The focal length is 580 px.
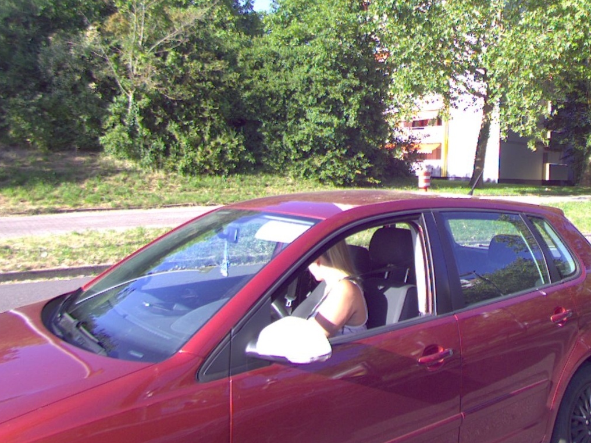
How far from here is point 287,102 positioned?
74.4 feet

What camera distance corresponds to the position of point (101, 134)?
20775mm

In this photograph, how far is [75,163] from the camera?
63.3 ft

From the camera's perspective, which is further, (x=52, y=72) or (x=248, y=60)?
(x=248, y=60)

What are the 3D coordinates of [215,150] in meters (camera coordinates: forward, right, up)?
(20.56, -2.74, 2.38)

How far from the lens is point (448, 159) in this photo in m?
46.9

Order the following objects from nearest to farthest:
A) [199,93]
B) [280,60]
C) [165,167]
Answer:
1. [165,167]
2. [199,93]
3. [280,60]

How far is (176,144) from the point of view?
67.8 feet

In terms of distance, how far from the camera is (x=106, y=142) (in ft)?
65.6

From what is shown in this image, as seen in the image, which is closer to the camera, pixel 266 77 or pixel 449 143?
pixel 266 77

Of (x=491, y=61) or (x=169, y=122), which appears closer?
(x=169, y=122)

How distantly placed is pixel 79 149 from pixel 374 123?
36.7ft

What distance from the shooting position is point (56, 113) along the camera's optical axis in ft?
66.6

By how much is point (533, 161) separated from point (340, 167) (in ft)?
98.5

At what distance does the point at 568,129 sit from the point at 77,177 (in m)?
35.5

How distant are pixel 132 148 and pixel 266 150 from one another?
4774mm

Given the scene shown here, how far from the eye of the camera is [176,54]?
21.4 m

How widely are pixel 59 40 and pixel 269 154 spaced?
843 cm

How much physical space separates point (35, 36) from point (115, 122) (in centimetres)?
524

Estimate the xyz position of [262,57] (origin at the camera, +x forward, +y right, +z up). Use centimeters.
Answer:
(2281, -129, 624)

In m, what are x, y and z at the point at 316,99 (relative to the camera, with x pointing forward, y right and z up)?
(21.94, 0.82, 4.49)

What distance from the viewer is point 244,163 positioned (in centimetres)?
2168

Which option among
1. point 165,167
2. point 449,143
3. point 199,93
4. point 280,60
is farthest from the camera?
point 449,143
